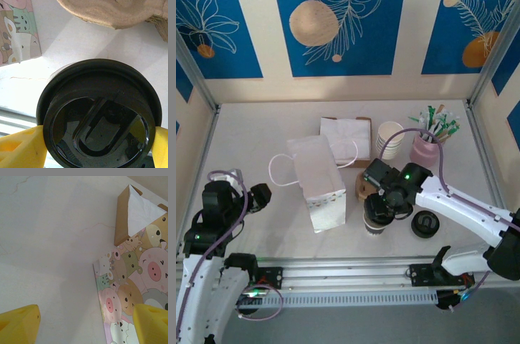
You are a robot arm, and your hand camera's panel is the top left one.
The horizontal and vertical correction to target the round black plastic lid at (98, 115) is 0.1 centimetres to the left and 1.8 centimetres up.
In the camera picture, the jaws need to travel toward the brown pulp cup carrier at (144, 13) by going up.
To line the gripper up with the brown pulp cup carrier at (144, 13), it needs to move 3.7 centimetres to the right.
